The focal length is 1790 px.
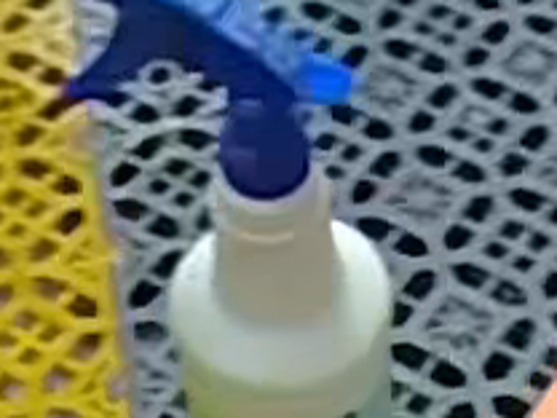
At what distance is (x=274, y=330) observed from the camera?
0.652 metres

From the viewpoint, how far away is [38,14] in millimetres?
1049

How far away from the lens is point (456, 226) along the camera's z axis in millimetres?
899

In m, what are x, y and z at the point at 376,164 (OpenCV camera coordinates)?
(0.051, -0.023, 0.936)

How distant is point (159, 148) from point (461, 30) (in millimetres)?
185

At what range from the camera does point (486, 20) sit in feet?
3.282

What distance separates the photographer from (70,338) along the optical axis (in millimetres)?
879

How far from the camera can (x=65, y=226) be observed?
92.6 cm

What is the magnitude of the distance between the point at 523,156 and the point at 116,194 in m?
0.214

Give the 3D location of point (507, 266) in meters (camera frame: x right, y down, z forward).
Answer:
(0.113, 0.028, 0.881)

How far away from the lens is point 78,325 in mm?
882

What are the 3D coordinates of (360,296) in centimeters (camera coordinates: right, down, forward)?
(3.0, 3.2, 65.1)

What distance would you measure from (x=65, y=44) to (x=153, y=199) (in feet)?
0.485

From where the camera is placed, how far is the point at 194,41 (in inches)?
23.48

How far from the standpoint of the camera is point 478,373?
842mm
